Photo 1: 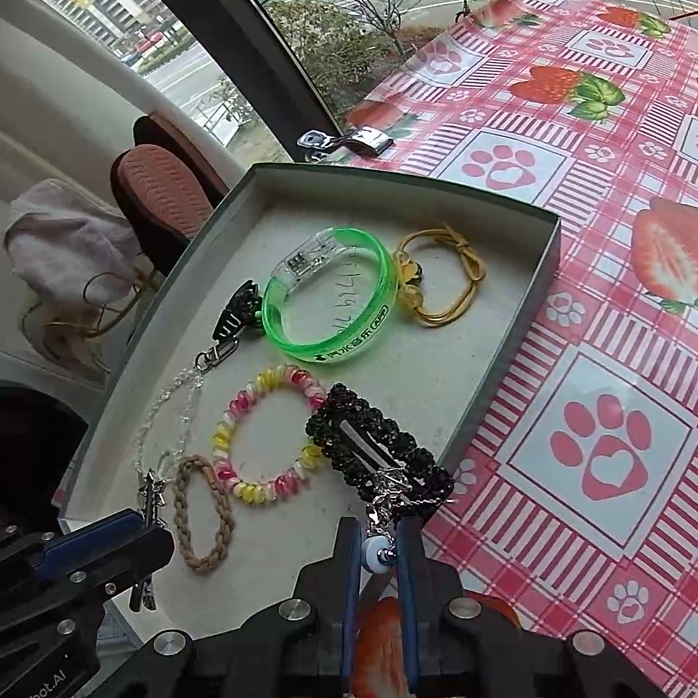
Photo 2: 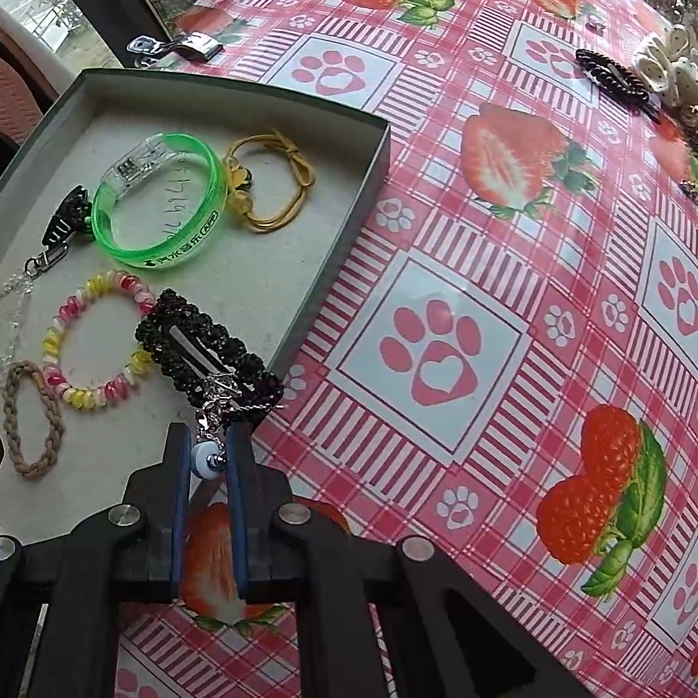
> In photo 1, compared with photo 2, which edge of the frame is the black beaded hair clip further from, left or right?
left
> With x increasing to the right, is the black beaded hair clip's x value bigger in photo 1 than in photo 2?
yes
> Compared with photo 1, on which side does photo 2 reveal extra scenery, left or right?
right
